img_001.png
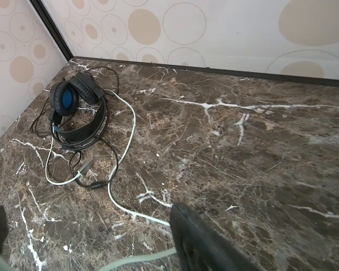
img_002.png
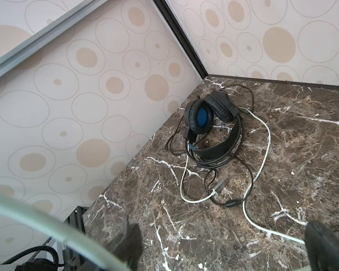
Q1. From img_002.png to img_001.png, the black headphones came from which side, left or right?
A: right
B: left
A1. A: right

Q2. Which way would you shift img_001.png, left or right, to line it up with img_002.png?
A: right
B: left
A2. A: right

